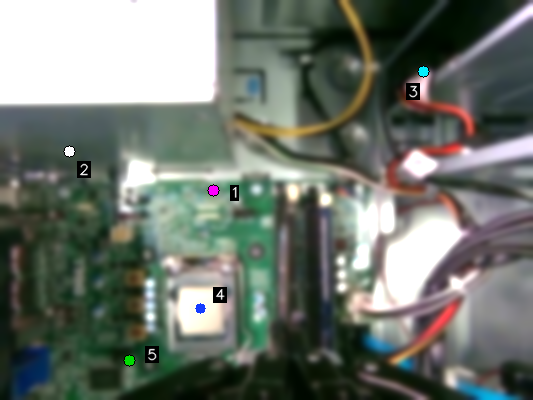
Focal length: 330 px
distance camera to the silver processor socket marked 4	9 in.
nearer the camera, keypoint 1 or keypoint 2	Keypoint 2.
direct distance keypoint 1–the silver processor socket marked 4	3 in.
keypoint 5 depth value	9 in.
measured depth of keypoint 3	7 in.
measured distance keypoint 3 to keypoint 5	10 in.
